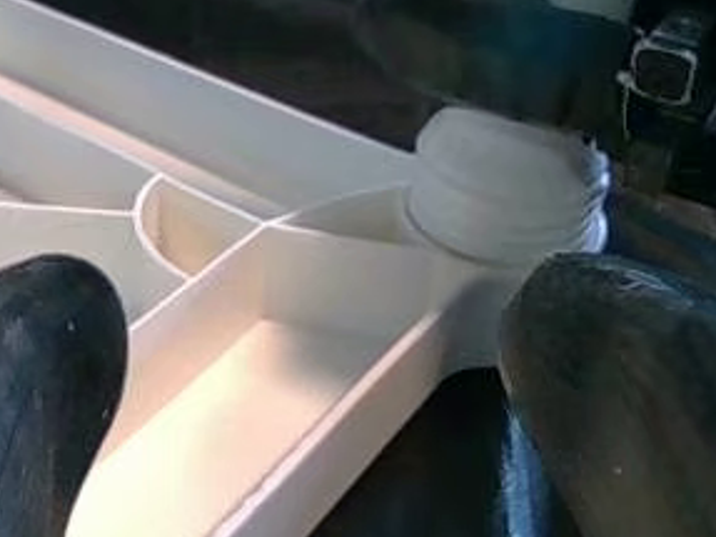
<question>Which is farther away in this picture, point (607, 1) or point (255, 173)? Answer in a sentence.</question>
<answer>That would be point (255, 173).</answer>
<question>How far would I have to move to get from point (26, 423) to point (607, 1) in a straight line? In millimeters, please. No need to be exact. Tell me briefly.</question>
<answer>Roughly 182 mm.</answer>
<question>How far from the camera would you say point (540, 51) is? In millimeters, please. No need to be exact. Tell me briefly.</question>
<answer>Maybe 213 mm.</answer>
<question>I wonder if point (243, 253) is further away from the camera than point (26, 423). Reply YES or NO.</question>
<answer>YES.</answer>
<question>How far is point (592, 153) from where the picture was taken? In millimeters, please. No need to be exact. Tell me briefly.</question>
<answer>Estimated at 242 mm.</answer>
